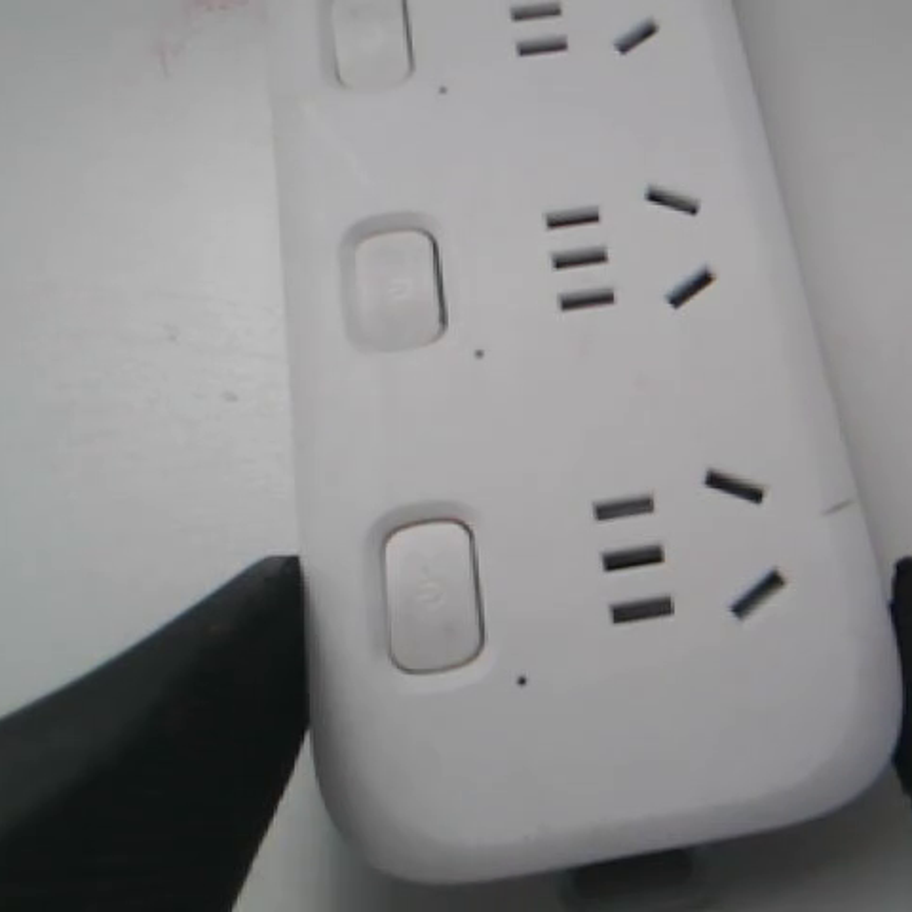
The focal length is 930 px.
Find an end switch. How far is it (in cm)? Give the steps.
Position in the image: (434, 595)
Opposite edges: (425, 521), (438, 670)
Apparent size = √((438 − 425)² + (670 − 521)²) = 150 px
Physical size ≈ 1.7 cm
Distance from the camera = focal length × physical size / apparent size = 930 × 1.7 / 150 = 10.5 cm
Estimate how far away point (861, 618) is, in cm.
11.0
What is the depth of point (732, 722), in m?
0.106
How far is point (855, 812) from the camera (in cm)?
13.1
